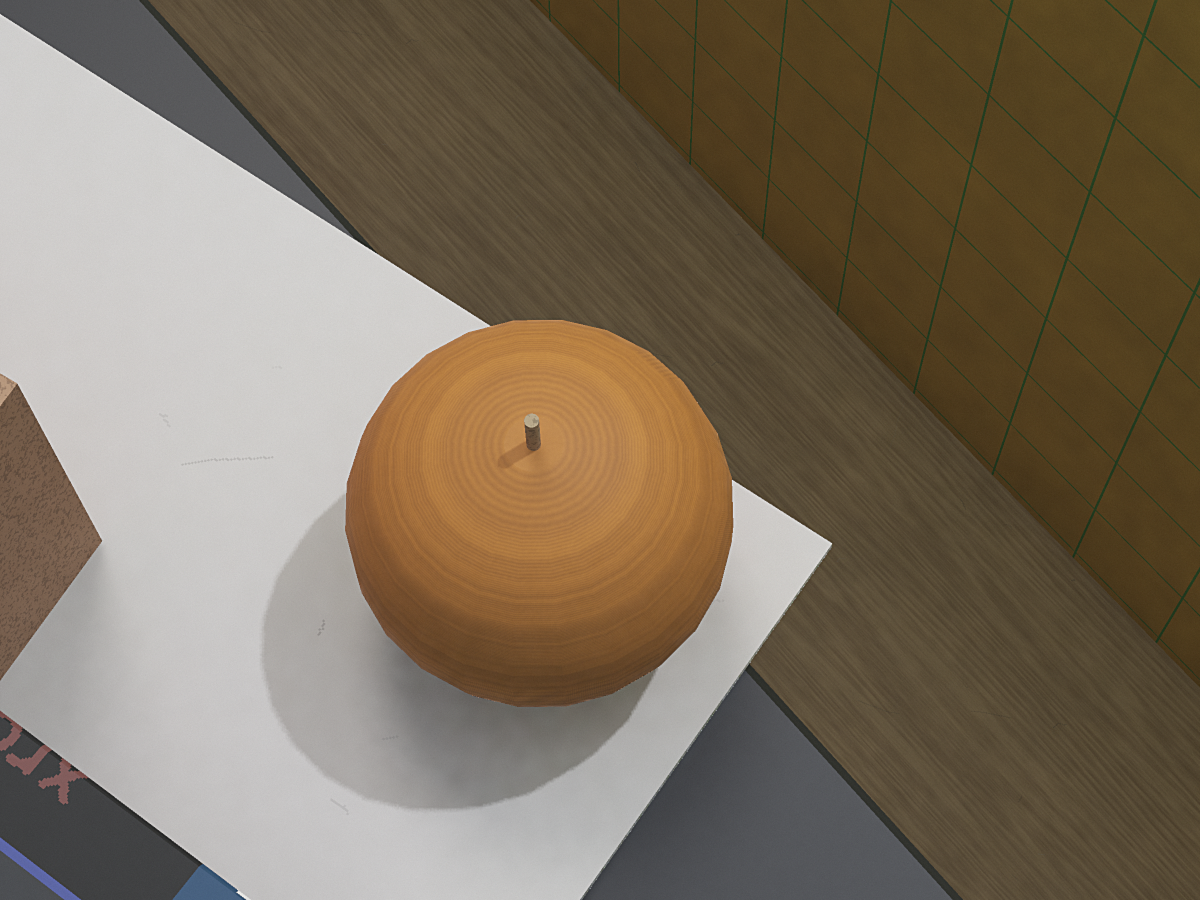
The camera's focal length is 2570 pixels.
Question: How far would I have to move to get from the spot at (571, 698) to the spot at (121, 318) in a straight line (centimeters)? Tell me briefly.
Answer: Around 13.2 cm.

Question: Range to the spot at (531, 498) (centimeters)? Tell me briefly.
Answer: Looks like 43.4 cm.

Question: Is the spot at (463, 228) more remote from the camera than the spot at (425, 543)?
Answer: Yep.

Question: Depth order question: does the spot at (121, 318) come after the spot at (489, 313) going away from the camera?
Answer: Nope.

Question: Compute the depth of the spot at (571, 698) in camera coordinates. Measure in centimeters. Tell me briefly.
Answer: Maybe 45.5 cm.

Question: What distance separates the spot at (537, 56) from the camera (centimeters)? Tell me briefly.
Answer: About 133.4 cm.

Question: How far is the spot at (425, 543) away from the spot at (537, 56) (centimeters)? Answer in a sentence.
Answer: That's roughly 92.3 cm.

